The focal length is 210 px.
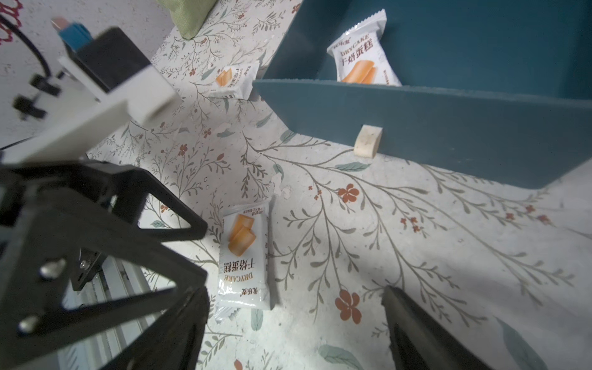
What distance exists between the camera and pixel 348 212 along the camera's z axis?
0.542 feet

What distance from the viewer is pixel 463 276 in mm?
123

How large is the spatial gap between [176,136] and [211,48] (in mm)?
176

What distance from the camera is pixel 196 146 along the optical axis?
28.9 cm

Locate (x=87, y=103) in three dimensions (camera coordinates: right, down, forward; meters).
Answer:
(-0.112, -0.041, 0.111)

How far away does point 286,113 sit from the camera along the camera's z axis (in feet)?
0.607

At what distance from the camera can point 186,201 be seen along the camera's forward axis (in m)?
0.256

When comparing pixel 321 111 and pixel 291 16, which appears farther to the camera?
pixel 291 16

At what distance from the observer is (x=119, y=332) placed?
0.751 feet

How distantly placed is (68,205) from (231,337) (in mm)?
146

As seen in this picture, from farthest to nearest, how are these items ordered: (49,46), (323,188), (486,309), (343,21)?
1. (49,46)
2. (343,21)
3. (323,188)
4. (486,309)

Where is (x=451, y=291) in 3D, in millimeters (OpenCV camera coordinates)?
(90, 57, 123)

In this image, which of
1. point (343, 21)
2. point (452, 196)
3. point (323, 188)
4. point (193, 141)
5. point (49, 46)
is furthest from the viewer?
point (49, 46)

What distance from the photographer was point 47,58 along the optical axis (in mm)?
445

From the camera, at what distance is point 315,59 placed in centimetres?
21.3

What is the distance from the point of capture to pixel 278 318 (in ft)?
0.526

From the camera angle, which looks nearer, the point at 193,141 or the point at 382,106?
the point at 382,106

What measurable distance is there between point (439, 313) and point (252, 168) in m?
0.188

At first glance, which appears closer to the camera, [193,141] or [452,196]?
[452,196]

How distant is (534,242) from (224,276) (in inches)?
8.20

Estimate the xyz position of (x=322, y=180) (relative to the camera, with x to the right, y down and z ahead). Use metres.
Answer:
(0.023, -0.004, 0.185)

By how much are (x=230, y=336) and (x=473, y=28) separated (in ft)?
0.997
